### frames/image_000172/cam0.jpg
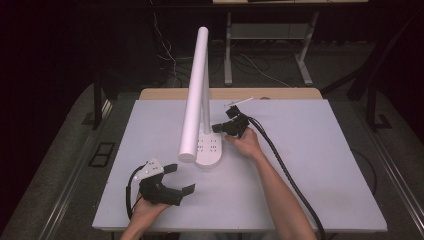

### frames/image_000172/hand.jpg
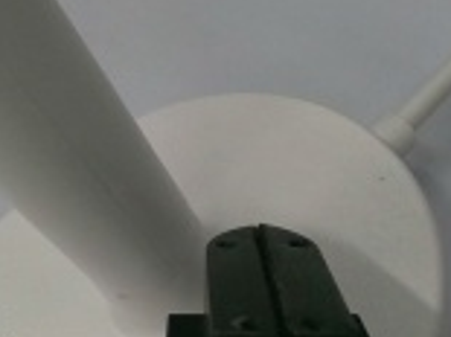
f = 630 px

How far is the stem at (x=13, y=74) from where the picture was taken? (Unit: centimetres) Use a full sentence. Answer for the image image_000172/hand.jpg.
Measured from the camera, the stem at (x=13, y=74) is 7.2 centimetres away.
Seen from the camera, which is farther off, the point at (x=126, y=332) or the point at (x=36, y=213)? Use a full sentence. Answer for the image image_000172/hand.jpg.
Looking at the point at (x=126, y=332) and the point at (x=36, y=213), the one further back is the point at (x=126, y=332).
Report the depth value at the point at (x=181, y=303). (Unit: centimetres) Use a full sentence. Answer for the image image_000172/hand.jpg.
From the lens, the point at (x=181, y=303) is about 9.3 centimetres away.
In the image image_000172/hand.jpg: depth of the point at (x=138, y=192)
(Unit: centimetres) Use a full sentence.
Judging by eye, the point at (x=138, y=192) is 9.6 centimetres from the camera.
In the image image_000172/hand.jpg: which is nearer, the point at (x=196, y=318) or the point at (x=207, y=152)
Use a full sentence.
Of the point at (x=196, y=318) and the point at (x=207, y=152), the one in front from the camera's view is the point at (x=196, y=318).
